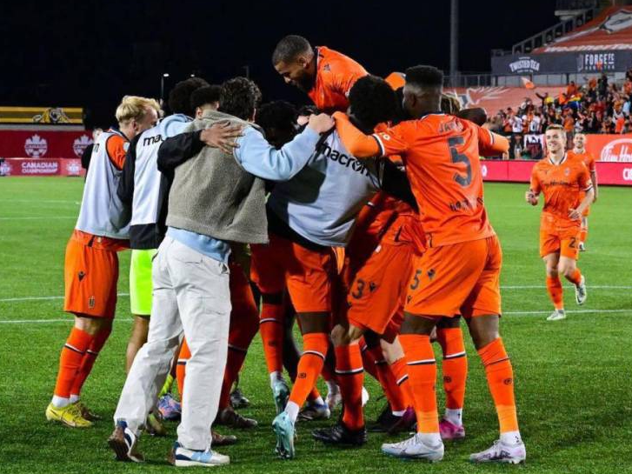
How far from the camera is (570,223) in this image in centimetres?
2565

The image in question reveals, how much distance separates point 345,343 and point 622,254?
23.9m

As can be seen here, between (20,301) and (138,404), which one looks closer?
(138,404)

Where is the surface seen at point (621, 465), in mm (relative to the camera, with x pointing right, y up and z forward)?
(1662, -1245, 12192)

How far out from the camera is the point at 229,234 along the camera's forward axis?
1197cm

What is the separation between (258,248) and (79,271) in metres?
1.49

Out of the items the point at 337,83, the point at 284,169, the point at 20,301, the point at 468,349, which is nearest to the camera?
the point at 284,169

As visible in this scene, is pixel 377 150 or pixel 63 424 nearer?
pixel 377 150

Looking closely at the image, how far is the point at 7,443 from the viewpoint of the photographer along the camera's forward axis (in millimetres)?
13091

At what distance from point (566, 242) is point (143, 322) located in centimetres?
1204

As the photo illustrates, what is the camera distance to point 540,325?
23.3 meters

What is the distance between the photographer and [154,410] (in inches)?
542

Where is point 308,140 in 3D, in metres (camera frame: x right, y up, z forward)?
(-0.04, 0.51, 11.85)

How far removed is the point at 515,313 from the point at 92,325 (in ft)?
34.9

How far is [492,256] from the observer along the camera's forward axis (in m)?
12.8

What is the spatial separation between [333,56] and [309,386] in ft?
7.47

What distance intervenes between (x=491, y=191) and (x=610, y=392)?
182ft

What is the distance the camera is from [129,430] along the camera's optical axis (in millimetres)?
12072

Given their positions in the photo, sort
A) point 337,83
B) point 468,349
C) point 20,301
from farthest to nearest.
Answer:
point 20,301
point 468,349
point 337,83

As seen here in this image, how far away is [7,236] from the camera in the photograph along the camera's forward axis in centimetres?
4291

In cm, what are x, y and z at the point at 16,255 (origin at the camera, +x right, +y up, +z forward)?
(-487, -30, 3645)

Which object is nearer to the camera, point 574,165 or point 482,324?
point 482,324

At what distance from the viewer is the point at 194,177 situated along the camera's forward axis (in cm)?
1204
